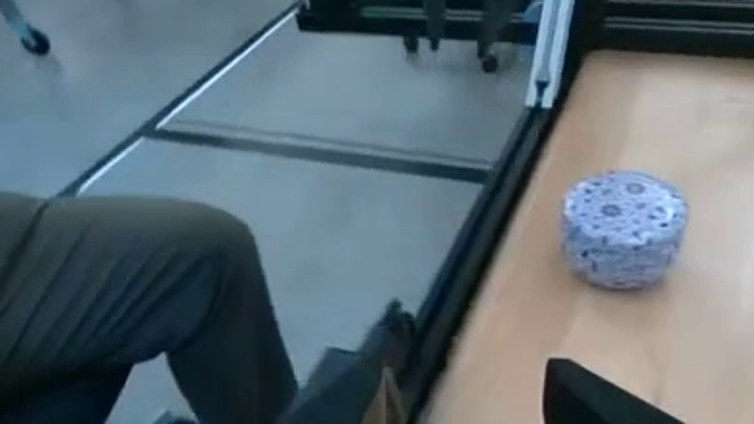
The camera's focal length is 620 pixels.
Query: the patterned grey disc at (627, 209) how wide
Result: About 5.7 cm
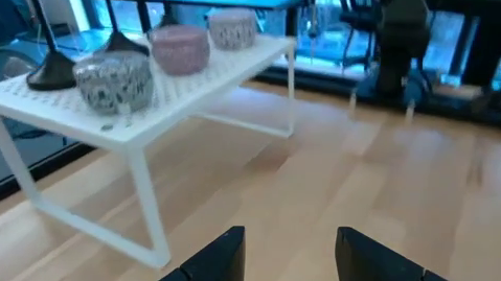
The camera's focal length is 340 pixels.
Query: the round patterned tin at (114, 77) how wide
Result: About 5.8 cm
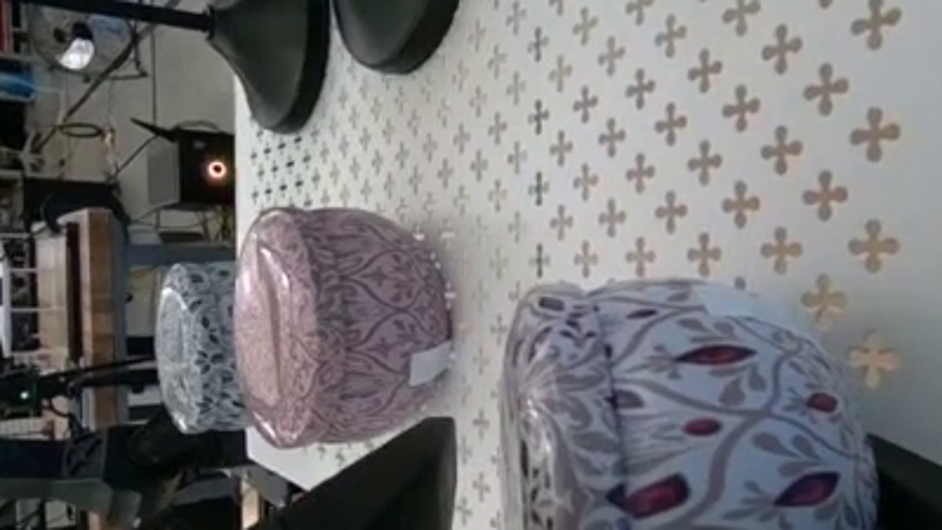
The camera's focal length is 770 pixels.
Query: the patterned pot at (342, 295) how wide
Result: About 5.7 cm
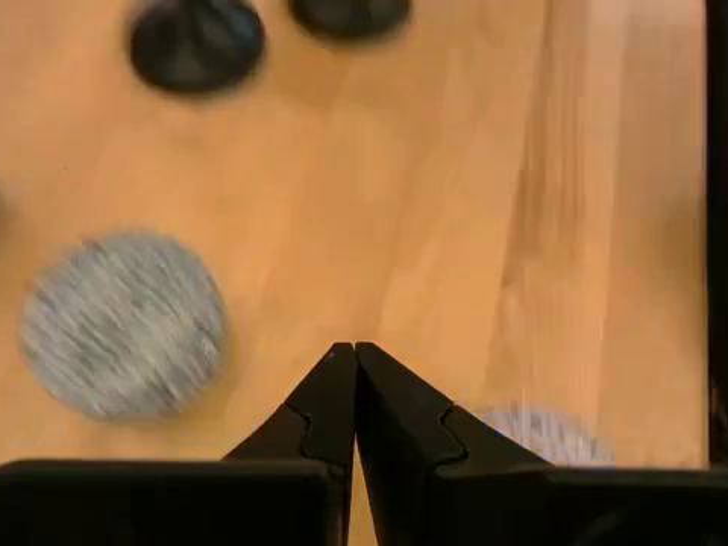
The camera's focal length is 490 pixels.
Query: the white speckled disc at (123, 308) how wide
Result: About 6.3 cm
